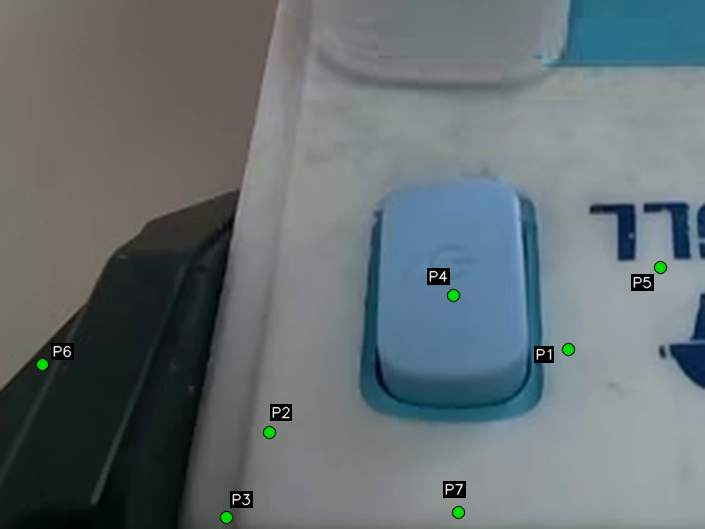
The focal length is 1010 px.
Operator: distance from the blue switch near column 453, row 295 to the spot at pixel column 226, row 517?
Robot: 22 mm
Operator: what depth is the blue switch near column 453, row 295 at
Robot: 76 mm
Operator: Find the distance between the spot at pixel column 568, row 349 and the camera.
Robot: 76 mm
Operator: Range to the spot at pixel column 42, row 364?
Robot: 75 mm
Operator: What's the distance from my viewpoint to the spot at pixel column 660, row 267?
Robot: 80 mm
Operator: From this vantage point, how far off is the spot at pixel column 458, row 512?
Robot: 69 mm
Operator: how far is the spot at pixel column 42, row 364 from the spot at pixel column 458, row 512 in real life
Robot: 31 mm
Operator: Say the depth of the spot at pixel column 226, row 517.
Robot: 71 mm
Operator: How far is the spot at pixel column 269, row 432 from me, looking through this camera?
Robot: 73 mm
